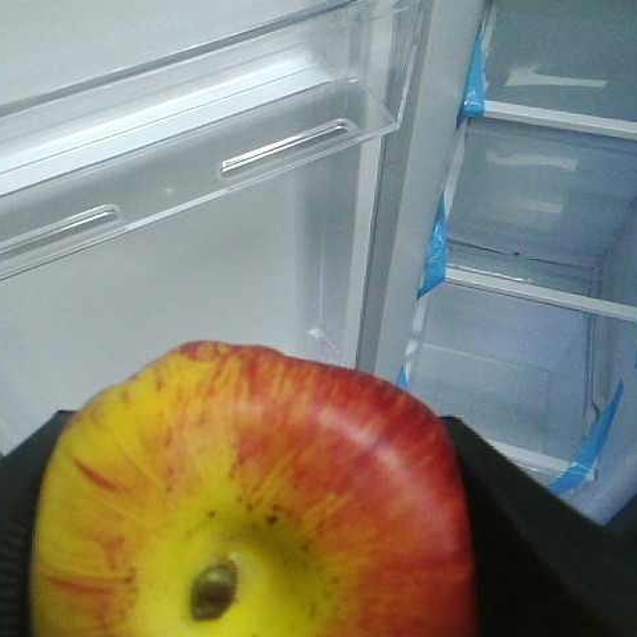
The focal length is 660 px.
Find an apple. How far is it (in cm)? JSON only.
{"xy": [246, 490], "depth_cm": 9.2}
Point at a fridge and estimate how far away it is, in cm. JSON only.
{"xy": [420, 193], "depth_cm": 66.7}
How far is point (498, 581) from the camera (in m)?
0.084
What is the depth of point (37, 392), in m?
0.487
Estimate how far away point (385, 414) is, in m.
0.092
